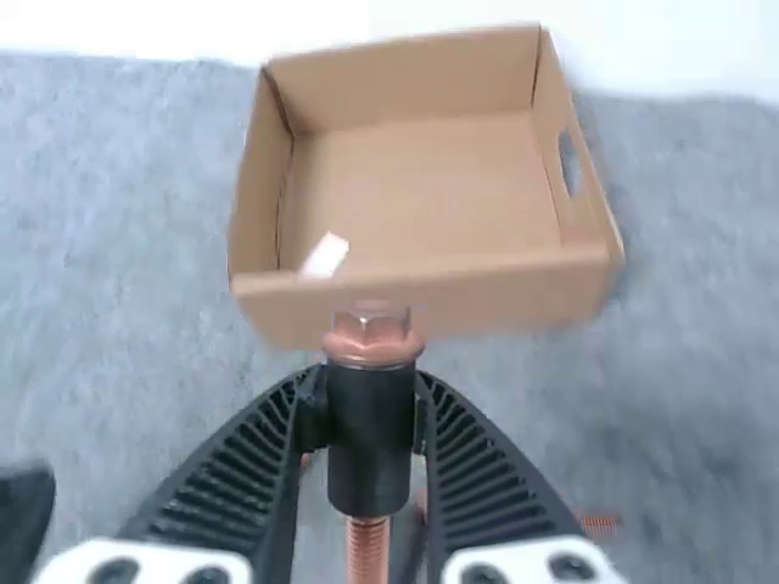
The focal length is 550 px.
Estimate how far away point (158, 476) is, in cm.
29.1
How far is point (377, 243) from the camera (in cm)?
35.9
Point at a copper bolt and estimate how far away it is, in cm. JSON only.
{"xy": [369, 338], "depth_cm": 11.5}
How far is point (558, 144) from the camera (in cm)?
35.1
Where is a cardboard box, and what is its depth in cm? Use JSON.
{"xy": [414, 292], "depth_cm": 26.5}
